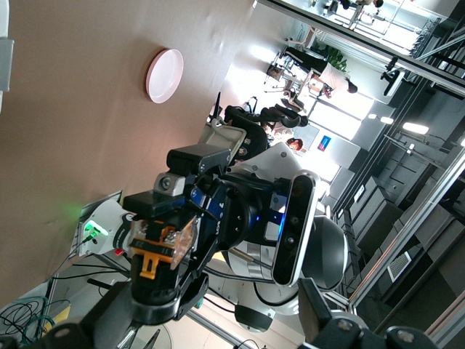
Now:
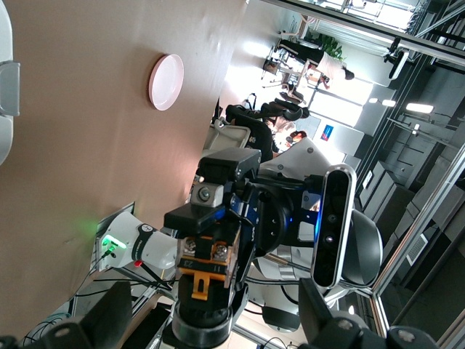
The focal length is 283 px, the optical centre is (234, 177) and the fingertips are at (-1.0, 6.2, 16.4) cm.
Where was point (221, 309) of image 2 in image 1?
[168, 289]
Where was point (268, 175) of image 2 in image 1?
[242, 174]
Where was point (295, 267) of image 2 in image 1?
[262, 266]
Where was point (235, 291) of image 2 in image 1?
[191, 278]
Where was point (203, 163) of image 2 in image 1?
[170, 155]
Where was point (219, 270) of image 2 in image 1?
[167, 252]
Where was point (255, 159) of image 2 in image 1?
[223, 157]
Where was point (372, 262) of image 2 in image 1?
[335, 267]
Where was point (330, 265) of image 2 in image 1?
[289, 264]
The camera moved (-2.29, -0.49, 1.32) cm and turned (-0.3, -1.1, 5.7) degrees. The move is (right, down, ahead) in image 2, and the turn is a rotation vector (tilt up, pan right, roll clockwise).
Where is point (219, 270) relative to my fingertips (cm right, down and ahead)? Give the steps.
Match in image 1: (167, 252)
Lens distortion: small
Corrected for the turn = (167, 252) rotated by (0.3, 1.1, -5.7) degrees = (180, 256)
Shift in x = 180 - 219 = -39 px
Pixels from centre = 180 - 234 = -54 px
Depth = (focal length · move right - pixels from centre · move ahead) / shift = (283 · (-2.29) - (-54) · 1.32) / (-39) = (-648.07 - (-71.28)) / (-39) = -576.79 / (-39) = 14.8 cm
Right of the camera = (x - centre x) · depth / focal length = (219 - 234) · 14.8 / 283 = -0.8 cm
Down from the camera = (y - centre y) · depth / focal length = (270 - 177) · 14.8 / 283 = 4.9 cm
From the fingertips = (right, down, depth) - fingertips = (-0.8, 4.9, 14.8) - (-1.0, 6.2, 16.4) = (0.2, -1.3, -1.6) cm
Would the fingertips close on that exact spot? maybe
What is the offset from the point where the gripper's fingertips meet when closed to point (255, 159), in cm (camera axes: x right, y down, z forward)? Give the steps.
Match in image 1: (223, 157)
Lens distortion: small
Corrected for the turn = (223, 157) rotated by (0.3, 1.1, -5.7) degrees = (226, 156)
Shift in x = 226 - 255 = -29 px
Pixels from centre = 226 - 234 = -8 px
Depth = (focal length · move right - pixels from centre · move ahead) / shift = (283 · (-2.29) - (-8) · 1.32) / (-29) = (-648.07 - (-10.56)) / (-29) = -637.51 / (-29) = 22.0 cm
Right of the camera = (x - centre x) · depth / focal length = (255 - 234) · 22.0 / 283 = 1.6 cm
Down from the camera = (y - centre y) · depth / focal length = (159 - 177) · 22.0 / 283 = -1.4 cm
From the fingertips = (right, down, depth) - fingertips = (1.6, -1.4, 22.0) - (-1.0, 6.2, 16.4) = (2.6, -7.6, 5.6) cm
Would the fingertips close on that exact spot? no
